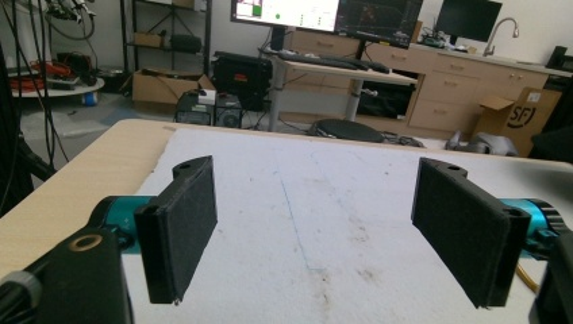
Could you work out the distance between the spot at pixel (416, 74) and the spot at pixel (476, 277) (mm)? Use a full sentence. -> The actual distance between the spot at pixel (416, 74) and the spot at pixel (476, 277) is close to 3069 mm.
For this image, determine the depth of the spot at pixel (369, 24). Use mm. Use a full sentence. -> From the viewpoint of this photo, the spot at pixel (369, 24) is 1762 mm away.
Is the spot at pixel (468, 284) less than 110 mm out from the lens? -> yes
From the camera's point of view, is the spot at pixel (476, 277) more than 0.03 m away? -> yes
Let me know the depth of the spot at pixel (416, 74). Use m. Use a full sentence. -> The z-distance from the camera to the spot at pixel (416, 74) is 2.772 m.
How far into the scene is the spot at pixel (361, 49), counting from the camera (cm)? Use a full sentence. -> The estimated depth of the spot at pixel (361, 49) from the camera is 212.3 cm.
